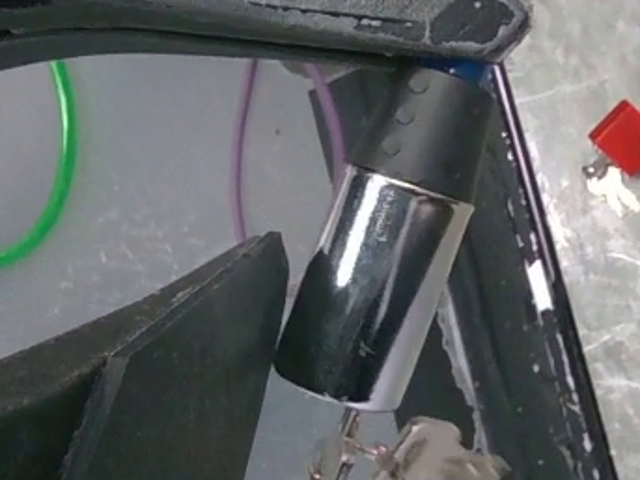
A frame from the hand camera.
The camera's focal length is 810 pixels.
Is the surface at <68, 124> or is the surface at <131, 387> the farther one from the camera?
The surface at <68, 124>.
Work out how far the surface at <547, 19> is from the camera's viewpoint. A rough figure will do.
The camera is 19 inches from the surface at <547, 19>.
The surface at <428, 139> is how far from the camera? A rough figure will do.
Its depth is about 5 inches.
